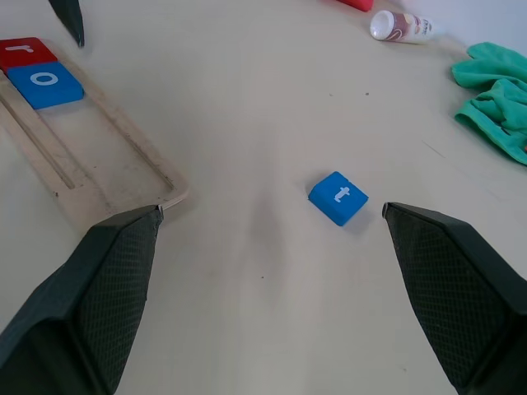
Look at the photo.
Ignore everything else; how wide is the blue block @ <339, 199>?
It measures about 29 millimetres.
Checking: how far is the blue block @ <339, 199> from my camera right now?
About 207 millimetres.
